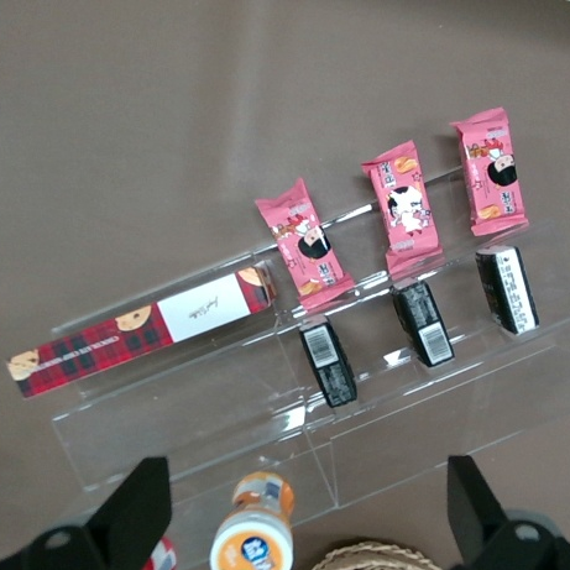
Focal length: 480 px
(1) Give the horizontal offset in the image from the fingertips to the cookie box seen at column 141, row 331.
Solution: 0.171m left
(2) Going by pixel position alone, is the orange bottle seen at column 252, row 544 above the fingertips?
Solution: No
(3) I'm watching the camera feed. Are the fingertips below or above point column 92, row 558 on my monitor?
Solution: Above
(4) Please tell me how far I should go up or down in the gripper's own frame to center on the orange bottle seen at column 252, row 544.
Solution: 0.133m down
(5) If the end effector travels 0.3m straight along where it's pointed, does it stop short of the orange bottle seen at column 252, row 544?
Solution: No
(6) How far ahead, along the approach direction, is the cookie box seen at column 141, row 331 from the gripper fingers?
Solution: Approximately 0.269m
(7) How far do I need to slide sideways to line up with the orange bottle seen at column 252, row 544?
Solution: 0.052m left
